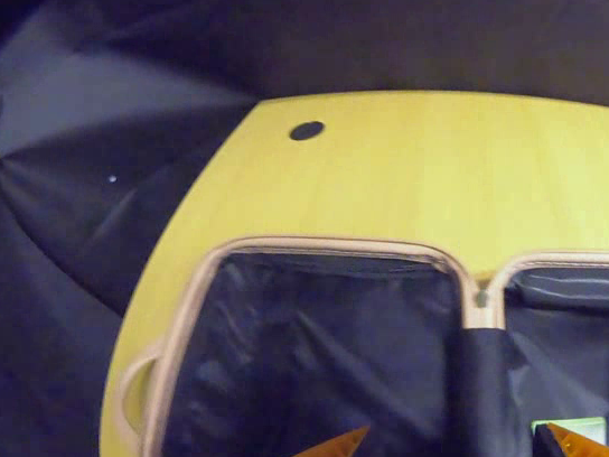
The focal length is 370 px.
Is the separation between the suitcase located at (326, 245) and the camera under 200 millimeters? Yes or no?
no

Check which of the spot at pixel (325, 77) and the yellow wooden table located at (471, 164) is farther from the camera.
the spot at pixel (325, 77)

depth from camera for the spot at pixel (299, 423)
242 millimeters

